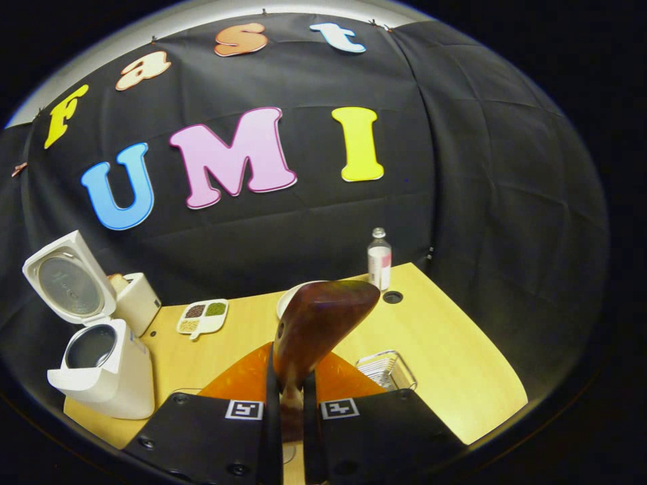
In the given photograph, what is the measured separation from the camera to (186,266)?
65.0 centimetres

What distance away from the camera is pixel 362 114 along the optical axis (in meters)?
0.67

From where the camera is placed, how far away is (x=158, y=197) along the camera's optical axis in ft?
1.76

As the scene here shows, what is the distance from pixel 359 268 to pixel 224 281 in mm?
537

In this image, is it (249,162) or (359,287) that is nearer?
(359,287)

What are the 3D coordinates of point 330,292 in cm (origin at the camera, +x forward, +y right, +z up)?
(7.3, 0.3, -1.9)

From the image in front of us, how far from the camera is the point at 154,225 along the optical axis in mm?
561

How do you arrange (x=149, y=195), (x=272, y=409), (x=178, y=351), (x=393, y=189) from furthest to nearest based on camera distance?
(x=393, y=189) > (x=149, y=195) > (x=178, y=351) > (x=272, y=409)

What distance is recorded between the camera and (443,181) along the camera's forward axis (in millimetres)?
795

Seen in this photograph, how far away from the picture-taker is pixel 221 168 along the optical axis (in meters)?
0.59

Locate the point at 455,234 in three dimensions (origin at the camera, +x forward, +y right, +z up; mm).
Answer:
(806, 575, 45)

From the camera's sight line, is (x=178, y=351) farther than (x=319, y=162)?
No

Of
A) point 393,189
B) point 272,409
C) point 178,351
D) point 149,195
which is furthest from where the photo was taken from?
point 393,189

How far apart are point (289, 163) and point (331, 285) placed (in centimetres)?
66.8

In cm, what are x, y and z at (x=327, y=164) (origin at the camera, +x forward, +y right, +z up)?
(69.9, 2.1, 30.5)

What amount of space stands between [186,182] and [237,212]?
21.1 centimetres

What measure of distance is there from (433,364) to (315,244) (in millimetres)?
587

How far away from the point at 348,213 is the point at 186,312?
683mm

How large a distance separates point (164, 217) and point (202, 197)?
0.512 ft

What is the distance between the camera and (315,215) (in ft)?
2.45

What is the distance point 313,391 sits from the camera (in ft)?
0.24

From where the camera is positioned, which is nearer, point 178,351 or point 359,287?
point 359,287

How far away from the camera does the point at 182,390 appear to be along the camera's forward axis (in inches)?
11.18
